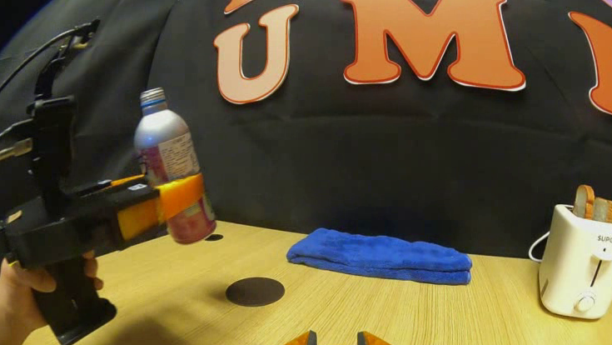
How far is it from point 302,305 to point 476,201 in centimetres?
43.0

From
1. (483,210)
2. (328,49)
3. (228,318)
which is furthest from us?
(328,49)

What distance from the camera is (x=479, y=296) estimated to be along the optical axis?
1.076 ft

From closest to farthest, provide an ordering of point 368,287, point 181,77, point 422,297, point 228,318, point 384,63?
point 228,318 → point 422,297 → point 368,287 → point 384,63 → point 181,77

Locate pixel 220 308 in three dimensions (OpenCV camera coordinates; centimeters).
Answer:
(-14.0, 22.9, 34.6)

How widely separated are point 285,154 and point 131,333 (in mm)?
586

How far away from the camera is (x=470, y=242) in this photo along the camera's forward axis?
507 mm

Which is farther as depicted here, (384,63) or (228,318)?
(384,63)

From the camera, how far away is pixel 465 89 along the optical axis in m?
0.456

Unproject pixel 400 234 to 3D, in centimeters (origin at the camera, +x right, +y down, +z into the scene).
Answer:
(22.9, 16.5, 59.6)

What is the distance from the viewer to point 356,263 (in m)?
0.469

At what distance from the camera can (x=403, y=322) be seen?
0.289 m

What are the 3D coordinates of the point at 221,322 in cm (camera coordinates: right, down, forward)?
(-12.8, 23.1, 30.9)

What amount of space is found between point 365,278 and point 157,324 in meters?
0.372

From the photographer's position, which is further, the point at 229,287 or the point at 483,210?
the point at 483,210

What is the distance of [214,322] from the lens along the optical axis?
1.006 ft

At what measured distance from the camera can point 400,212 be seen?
586 millimetres

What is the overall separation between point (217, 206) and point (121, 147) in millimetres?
449

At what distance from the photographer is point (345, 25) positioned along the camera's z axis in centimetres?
55.9

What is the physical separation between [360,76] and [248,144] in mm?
384

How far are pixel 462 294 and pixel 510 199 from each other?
26.4cm

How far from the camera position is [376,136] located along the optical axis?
58.1 cm

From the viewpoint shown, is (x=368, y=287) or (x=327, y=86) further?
(x=327, y=86)
